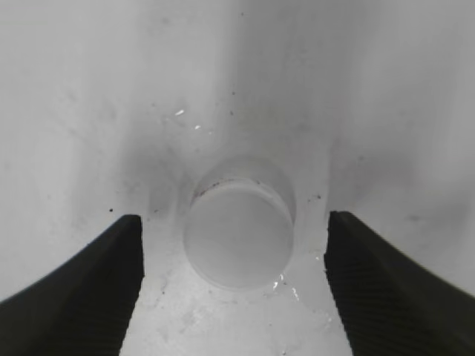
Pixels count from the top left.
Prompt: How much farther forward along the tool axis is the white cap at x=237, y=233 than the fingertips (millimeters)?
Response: 13 mm

